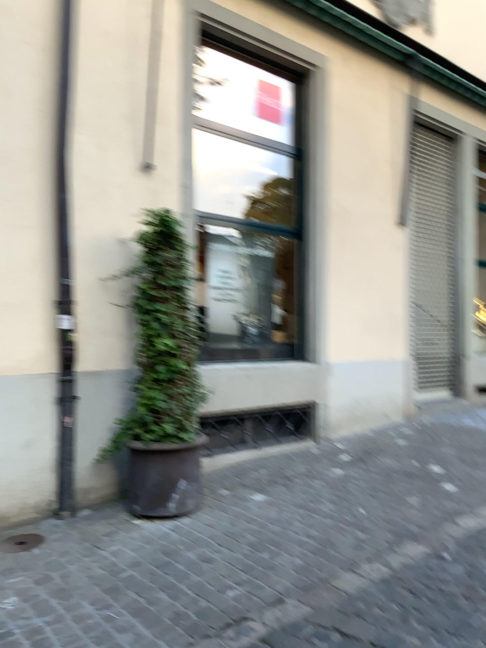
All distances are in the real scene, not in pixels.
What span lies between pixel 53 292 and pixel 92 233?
550mm

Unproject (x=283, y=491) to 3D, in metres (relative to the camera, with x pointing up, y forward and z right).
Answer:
(-1.22, 4.02, 0.29)

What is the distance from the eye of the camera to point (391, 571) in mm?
2849

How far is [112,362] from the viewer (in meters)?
4.22

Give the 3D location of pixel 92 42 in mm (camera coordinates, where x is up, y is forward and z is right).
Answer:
(2154, 4161, -1154)

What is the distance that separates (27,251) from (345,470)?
2.92 meters

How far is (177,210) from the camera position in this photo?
4661 mm

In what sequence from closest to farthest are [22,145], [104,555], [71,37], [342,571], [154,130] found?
1. [342,571]
2. [104,555]
3. [22,145]
4. [71,37]
5. [154,130]

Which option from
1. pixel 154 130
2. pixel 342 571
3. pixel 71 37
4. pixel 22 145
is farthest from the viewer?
pixel 154 130

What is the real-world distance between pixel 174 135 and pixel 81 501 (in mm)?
3022

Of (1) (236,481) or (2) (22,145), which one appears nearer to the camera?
(2) (22,145)

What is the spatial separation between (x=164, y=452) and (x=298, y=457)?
1.45 metres

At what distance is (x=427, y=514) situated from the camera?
3.55 metres

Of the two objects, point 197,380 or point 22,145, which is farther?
point 197,380

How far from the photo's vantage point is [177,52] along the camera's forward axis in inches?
184

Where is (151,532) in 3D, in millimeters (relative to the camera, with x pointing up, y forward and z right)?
(-1299, 3432, -570)

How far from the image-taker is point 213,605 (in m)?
2.61

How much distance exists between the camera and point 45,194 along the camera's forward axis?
12.7 ft

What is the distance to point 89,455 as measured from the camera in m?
4.03

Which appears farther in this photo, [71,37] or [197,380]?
[197,380]

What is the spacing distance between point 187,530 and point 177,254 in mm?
1936

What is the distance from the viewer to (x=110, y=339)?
4221mm

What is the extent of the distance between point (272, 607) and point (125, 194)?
3.12 meters
